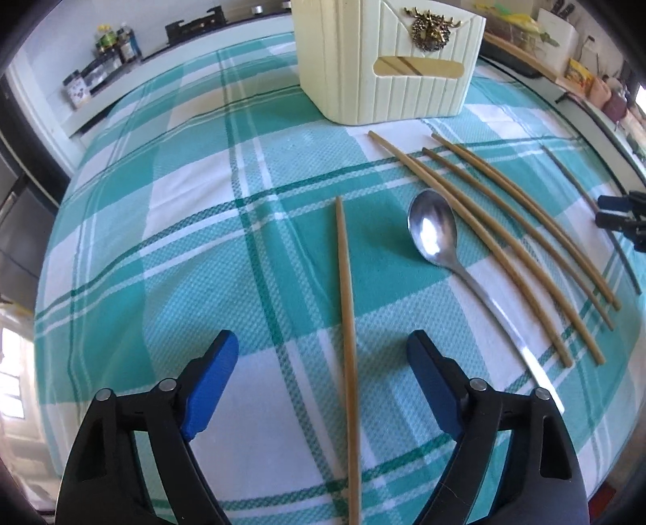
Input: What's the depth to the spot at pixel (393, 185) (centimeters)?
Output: 15.8 cm
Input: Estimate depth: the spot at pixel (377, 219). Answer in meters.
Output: 0.146 m
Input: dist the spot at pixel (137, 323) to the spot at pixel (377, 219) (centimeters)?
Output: 16.5 cm
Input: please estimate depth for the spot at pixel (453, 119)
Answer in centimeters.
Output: 19.8 cm
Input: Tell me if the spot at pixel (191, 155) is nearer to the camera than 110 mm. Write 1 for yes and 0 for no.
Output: 0
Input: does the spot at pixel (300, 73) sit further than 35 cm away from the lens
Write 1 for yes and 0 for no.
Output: 0
